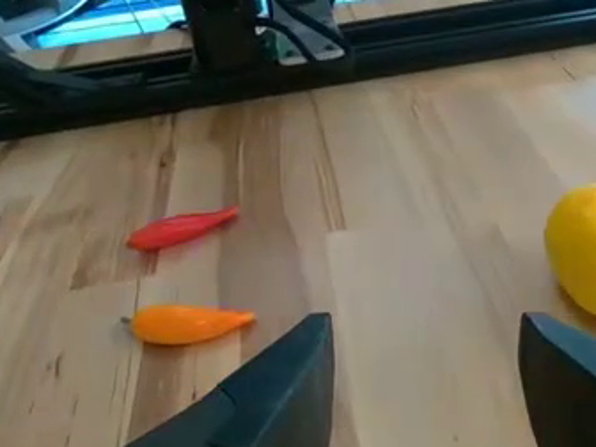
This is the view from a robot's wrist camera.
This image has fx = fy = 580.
depth of the spot at pixel (360, 396)
Report lengths in millimeters. Answer in JSON.
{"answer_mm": 223}
Could you estimate how far the spot at pixel (559, 89) is from the camera (millimeters)? Answer in JSON.
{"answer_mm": 383}
Give the depth of the spot at pixel (410, 307) relative to the camera. Report lengths in millimeters. Answer in JSON.
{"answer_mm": 255}
How far does the spot at pixel (215, 31) lie from the point of view of this shot (millimeters)? Answer in JSON.
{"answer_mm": 429}
Taking the spot at pixel (68, 401) as the closer one, how much farther is the spot at pixel (151, 293) (millimeters)? Answer in JSON.
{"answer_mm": 43}
